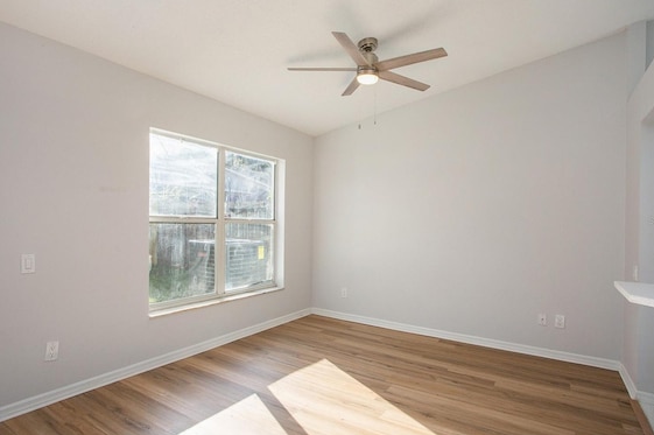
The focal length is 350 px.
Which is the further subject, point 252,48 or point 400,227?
point 400,227

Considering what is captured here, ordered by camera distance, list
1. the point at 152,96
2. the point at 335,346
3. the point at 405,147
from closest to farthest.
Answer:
the point at 152,96 < the point at 335,346 < the point at 405,147

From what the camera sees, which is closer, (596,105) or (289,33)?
(289,33)

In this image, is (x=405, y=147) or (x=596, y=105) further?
(x=405, y=147)

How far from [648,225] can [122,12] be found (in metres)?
4.16

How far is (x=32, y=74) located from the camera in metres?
2.44

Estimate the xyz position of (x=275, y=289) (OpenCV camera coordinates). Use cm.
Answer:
(-69, 97, 467)

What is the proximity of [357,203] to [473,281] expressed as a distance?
1789 millimetres

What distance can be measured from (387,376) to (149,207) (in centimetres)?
268

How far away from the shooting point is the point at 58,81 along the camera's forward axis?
8.43 feet

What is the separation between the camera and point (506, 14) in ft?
9.62

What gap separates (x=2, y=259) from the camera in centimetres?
229

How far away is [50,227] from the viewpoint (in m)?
2.52

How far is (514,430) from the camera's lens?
2.34m

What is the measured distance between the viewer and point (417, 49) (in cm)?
325

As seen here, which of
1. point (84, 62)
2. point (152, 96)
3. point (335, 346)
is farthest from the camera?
point (335, 346)

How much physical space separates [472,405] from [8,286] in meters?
3.40

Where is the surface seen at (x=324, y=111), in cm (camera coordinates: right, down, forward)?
(-3, -134, 447)

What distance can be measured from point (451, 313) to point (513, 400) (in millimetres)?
1494

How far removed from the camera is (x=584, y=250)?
139 inches

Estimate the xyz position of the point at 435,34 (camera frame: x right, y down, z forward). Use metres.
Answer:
(0.93, -1.57, 3.06)

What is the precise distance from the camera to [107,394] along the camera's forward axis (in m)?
2.65

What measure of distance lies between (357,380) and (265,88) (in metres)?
2.98
